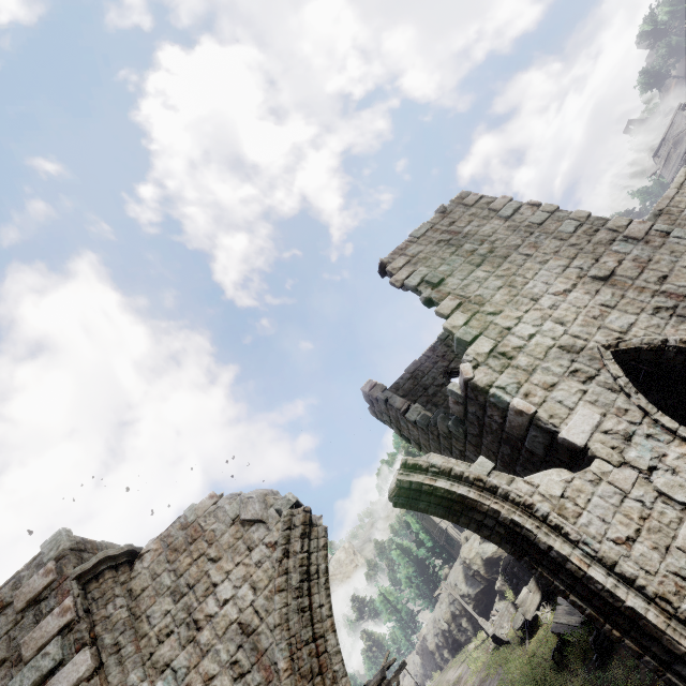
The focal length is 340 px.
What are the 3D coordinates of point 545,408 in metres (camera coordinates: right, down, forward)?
(3.46, 1.13, 5.87)

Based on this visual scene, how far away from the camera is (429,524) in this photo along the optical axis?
141 feet

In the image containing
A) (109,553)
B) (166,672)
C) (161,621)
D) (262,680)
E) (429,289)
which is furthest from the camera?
(429,289)

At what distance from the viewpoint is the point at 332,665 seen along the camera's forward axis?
15.2 feet

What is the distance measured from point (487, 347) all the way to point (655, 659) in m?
4.66

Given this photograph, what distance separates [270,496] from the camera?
20.2ft

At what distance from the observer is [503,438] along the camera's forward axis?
7.12 meters

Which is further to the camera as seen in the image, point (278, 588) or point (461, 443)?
point (461, 443)

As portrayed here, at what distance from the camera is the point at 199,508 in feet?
20.6

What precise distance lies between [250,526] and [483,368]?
5.14 meters

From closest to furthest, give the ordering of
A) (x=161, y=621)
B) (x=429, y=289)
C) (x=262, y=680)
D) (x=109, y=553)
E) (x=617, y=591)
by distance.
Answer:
(x=617, y=591) < (x=262, y=680) < (x=161, y=621) < (x=109, y=553) < (x=429, y=289)

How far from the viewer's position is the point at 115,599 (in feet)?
18.1

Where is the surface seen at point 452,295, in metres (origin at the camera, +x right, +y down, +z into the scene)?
(2.61, -1.13, 8.13)

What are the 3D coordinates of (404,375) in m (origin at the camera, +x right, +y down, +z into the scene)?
(2.46, 1.30, 13.69)

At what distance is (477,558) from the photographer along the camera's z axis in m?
31.9

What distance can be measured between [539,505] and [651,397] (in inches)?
302

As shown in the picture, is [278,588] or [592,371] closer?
[278,588]

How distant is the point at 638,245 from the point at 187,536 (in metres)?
11.0

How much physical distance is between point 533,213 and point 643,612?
28.5 feet

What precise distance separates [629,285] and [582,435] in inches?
148

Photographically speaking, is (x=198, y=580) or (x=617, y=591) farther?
(x=198, y=580)

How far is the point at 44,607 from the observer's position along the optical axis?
545 centimetres

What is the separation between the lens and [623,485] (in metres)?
4.91
